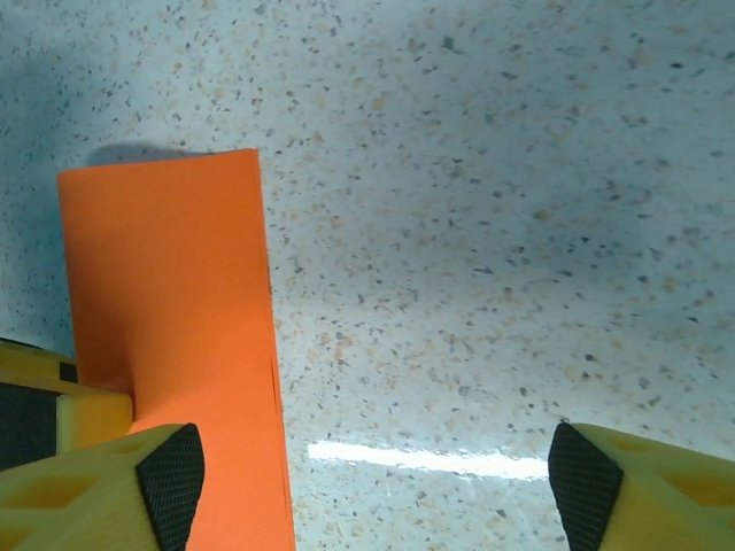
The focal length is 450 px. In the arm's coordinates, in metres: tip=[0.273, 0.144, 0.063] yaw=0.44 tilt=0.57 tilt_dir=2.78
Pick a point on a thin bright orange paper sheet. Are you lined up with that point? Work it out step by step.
Thin bright orange paper sheet: at (164, 238)
Where the gripper would land: (444, 378)
Offset right in the picture ≈ -0.115 m
Offset up in the picture ≈ 0.046 m
Picture right, in the arm's axes = (cos(yaw), sin(yaw)) = (cos(0.44), sin(0.44)) = (0.905, 0.426)
Picture up, in the arm's axes = (-sin(yaw), cos(yaw)) = (-0.426, 0.905)
Move = offset right * picture right + offset up * picture up = -0.115 * (0.905, 0.426) + 0.046 * (-0.426, 0.905) = (-0.124, -0.007) m
Target = tip + move = (0.273, 0.144) + (-0.124, -0.007) = (0.149, 0.137) m
Distance to move = sqrt((-0.124)^2 + (-0.007)^2) = 0.124 m
Lined up (within 0.02 m)? 0.124 >= 0.02, so no
